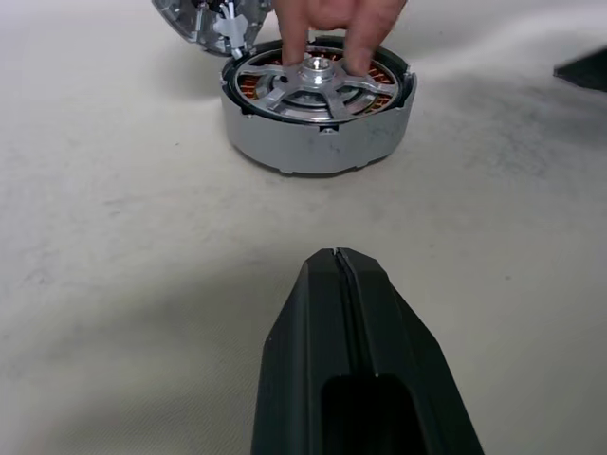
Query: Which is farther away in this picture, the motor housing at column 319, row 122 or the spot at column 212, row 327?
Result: The motor housing at column 319, row 122 is more distant.
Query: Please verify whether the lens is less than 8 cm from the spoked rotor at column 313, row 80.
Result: no
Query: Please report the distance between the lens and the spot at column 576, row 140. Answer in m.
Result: Close to 0.186 m.
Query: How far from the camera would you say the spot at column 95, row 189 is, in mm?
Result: 164 mm, roughly.
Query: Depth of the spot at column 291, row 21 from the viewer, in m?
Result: Roughly 0.180 m.
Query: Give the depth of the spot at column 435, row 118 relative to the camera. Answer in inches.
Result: Depth: 7.9 in.
